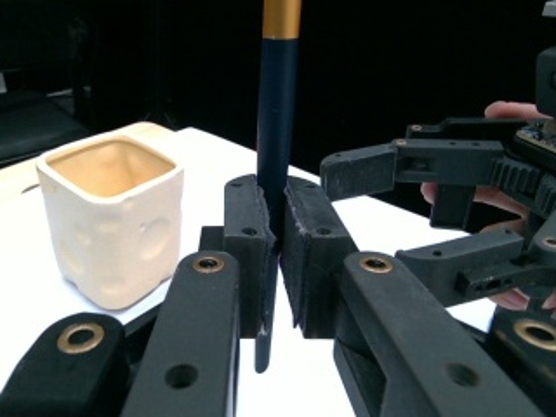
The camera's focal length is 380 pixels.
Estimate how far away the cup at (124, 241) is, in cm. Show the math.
Real span: about 13.3 cm
Edges: (102, 134), (137, 300)
Span in pixels = sqrt((137 - 102)^2 + (300 - 134)^2) = 170 px
Depth = focal length * real span / span in pixels = 380 * 13.3 / 170 = 29.7 cm
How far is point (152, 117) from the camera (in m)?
1.371
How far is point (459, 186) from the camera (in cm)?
18.8
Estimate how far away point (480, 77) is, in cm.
63.5
